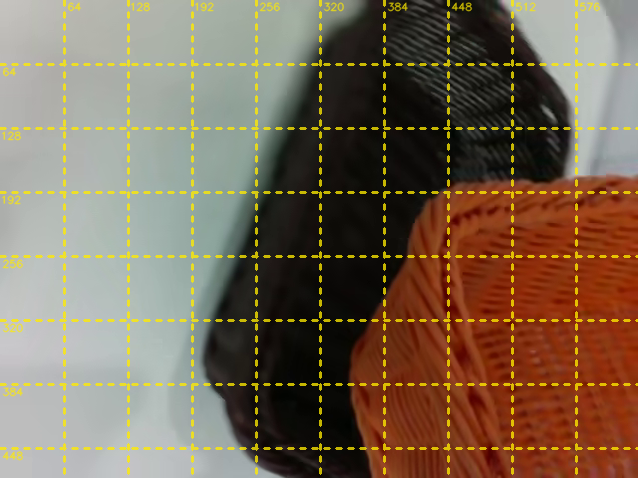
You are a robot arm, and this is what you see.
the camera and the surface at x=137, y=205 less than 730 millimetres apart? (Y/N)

Y

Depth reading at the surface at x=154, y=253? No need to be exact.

322 millimetres

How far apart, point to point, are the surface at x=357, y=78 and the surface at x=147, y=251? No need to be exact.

143 millimetres

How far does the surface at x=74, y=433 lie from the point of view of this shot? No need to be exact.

298 millimetres

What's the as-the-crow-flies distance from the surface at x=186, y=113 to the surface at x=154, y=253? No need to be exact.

80 millimetres

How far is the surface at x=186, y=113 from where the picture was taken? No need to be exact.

334 millimetres

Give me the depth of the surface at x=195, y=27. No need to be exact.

339 millimetres

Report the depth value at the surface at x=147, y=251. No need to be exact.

320 millimetres

